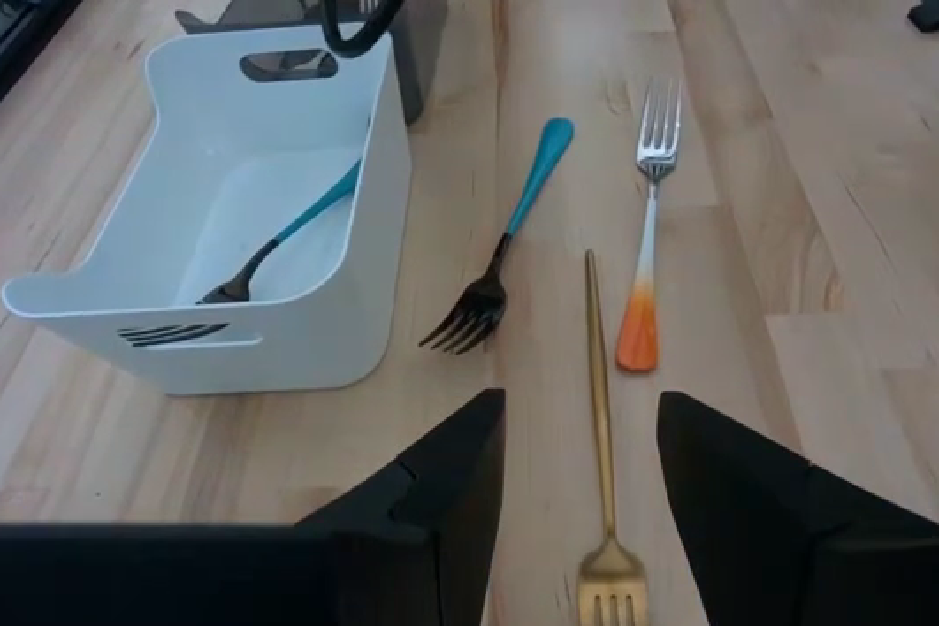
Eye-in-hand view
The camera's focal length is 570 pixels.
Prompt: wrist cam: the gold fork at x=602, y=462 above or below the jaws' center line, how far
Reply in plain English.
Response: Looking through the wrist camera, the vertical separation between the gripper's forward line and the gold fork at x=602, y=462 is 8.8 cm down.

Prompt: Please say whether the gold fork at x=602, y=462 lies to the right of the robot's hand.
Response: yes

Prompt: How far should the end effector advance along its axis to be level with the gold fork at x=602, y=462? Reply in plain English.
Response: The gripper's remaining advance to be level with the gold fork at x=602, y=462 is 12.1 cm.

